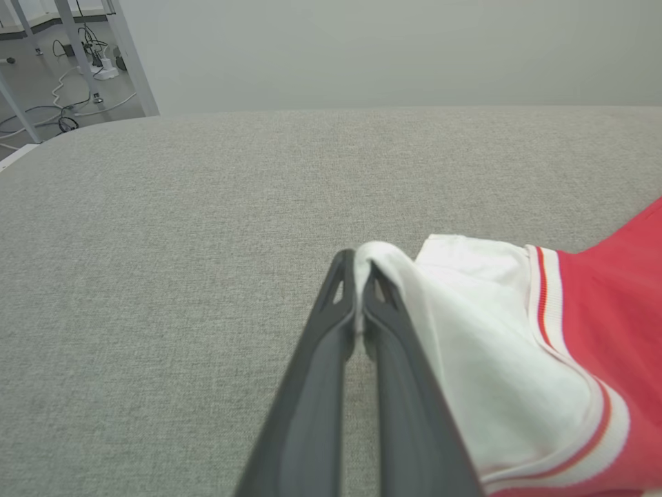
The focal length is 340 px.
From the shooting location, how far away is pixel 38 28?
2113mm

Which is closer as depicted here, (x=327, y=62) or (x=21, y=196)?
(x=21, y=196)

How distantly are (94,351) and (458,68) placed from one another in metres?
0.654

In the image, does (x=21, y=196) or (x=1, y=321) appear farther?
(x=21, y=196)

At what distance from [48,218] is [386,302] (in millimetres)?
297

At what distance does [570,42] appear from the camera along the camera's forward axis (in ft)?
1.777

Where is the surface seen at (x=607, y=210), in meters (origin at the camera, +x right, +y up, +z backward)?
(0.206, 0.028, -0.236)

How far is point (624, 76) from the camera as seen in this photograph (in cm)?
58.0

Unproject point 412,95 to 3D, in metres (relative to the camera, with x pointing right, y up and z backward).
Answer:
(0.154, 0.290, -0.617)

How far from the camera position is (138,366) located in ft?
0.581

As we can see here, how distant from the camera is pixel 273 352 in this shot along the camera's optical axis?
179 mm

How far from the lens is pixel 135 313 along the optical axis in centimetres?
19.8

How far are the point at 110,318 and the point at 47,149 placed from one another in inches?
11.41

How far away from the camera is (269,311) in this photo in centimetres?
19.4

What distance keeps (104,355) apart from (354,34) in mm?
574

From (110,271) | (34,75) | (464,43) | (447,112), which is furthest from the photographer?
(34,75)

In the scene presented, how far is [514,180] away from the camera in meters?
0.265

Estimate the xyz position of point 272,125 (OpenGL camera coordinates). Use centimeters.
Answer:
(-6.3, 13.2, -35.9)

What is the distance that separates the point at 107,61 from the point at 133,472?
6.710ft

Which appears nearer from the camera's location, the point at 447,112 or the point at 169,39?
the point at 447,112

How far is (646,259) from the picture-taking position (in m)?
0.197

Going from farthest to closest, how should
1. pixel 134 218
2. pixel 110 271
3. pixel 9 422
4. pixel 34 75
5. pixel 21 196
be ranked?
pixel 34 75 > pixel 21 196 > pixel 134 218 > pixel 110 271 > pixel 9 422

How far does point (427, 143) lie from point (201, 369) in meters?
0.264
